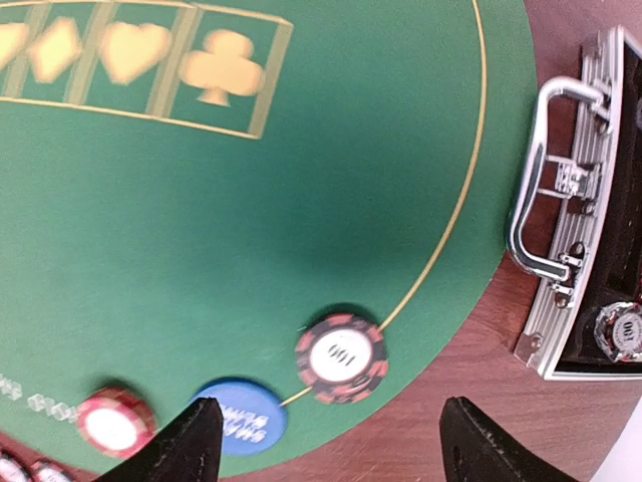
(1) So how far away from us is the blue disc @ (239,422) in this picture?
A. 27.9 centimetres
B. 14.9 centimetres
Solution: B. 14.9 centimetres
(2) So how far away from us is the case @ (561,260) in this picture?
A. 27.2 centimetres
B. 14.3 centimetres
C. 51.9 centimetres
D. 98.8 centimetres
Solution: B. 14.3 centimetres
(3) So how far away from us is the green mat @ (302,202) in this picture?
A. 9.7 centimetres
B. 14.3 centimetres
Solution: B. 14.3 centimetres
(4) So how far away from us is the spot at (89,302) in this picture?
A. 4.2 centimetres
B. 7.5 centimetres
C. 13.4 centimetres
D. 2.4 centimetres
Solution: C. 13.4 centimetres
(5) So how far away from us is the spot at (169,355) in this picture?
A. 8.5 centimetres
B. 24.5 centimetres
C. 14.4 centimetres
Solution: C. 14.4 centimetres
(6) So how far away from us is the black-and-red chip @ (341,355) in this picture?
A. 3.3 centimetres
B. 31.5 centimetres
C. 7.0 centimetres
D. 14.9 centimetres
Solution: D. 14.9 centimetres
